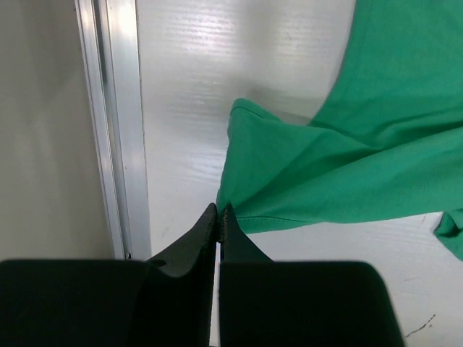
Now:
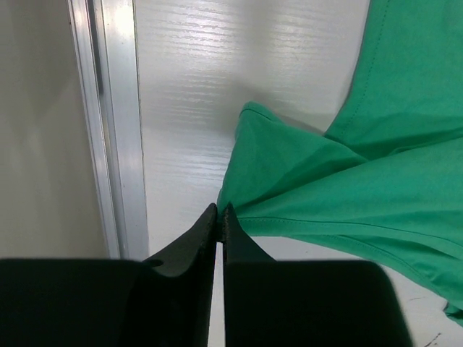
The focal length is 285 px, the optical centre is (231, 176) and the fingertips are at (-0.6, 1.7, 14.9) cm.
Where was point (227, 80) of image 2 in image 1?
[224, 75]
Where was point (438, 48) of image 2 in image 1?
[426, 26]
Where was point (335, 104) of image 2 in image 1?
[327, 84]
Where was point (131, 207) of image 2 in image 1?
[134, 207]
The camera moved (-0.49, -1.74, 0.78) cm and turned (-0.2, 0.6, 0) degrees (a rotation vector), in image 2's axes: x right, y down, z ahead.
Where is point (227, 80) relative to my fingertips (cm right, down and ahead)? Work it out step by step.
Same point in image 1: (224, 75)
Lens distortion: small
Corrected for the turn = (224, 75) rotated by (0.2, -0.6, 0) degrees = (221, 74)
Shift in x = 221 - 227 = -6 px, too small to triangulate
Estimated depth ≈ 17.3 cm
Right of the camera = (x - centre x) × depth / focal length = (227 - 231) × 17.3 / 285 = -0.2 cm
Down from the camera = (y - centre y) × depth / focal length = (80 - 176) × 17.3 / 285 = -5.8 cm
Offset = (right, down, depth) - fingertips = (-0.2, -5.8, 17.3) - (-0.6, 1.7, 14.9) = (0.4, -7.5, 2.4) cm
Between the fingers? no
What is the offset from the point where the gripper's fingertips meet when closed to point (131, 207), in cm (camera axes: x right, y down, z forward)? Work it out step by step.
Same point in image 1: (134, 207)
Lens distortion: small
Corrected for the turn = (134, 207) rotated by (0.2, -0.6, 0) degrees = (131, 206)
Shift in y = 206 - 207 = -1 px, too small to triangulate
Estimated depth ≈ 22.2 cm
Right of the camera = (x - centre x) × depth / focal length = (131 - 231) × 22.2 / 285 = -7.8 cm
Down from the camera = (y - centre y) × depth / focal length = (207 - 176) × 22.2 / 285 = 2.4 cm
Offset = (right, down, depth) - fingertips = (-7.8, 2.4, 22.2) - (-0.6, 1.7, 14.9) = (-7.2, 0.7, 7.3) cm
Between the fingers? no
